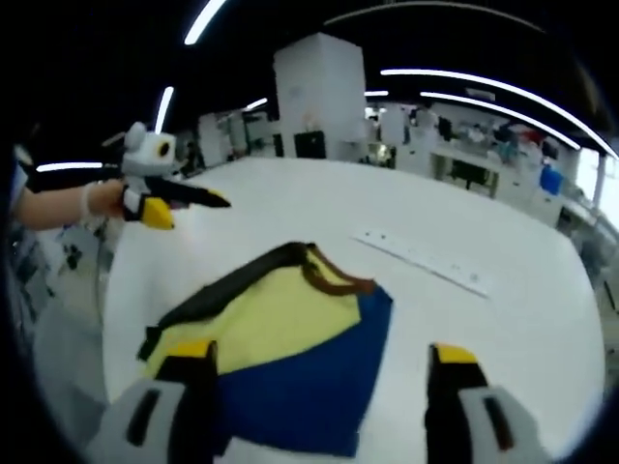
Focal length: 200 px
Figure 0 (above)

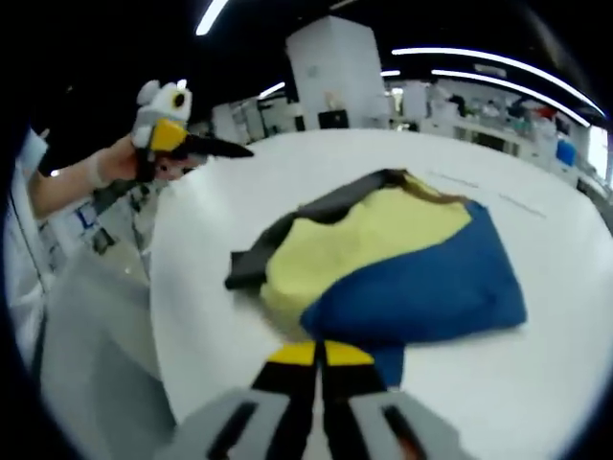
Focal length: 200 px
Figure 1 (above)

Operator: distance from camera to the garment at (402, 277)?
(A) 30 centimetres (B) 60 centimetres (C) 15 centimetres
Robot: C
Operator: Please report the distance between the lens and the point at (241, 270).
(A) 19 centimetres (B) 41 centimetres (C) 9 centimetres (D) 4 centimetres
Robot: A
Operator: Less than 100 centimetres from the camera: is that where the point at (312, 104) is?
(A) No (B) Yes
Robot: A
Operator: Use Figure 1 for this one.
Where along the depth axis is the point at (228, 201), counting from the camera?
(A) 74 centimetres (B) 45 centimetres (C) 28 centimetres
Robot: B
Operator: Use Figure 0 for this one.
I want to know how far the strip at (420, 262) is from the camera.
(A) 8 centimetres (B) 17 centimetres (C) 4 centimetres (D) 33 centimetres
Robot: D
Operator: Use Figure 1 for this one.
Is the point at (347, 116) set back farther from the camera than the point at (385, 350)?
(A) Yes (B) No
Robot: A
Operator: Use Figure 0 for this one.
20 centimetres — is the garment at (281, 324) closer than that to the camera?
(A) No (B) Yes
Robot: A
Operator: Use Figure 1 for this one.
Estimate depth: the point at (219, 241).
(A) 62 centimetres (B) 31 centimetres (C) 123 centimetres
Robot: B
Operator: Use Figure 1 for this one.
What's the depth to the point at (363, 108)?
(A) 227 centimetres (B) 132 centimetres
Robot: A
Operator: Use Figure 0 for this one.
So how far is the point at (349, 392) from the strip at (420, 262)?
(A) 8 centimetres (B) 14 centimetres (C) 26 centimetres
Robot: C
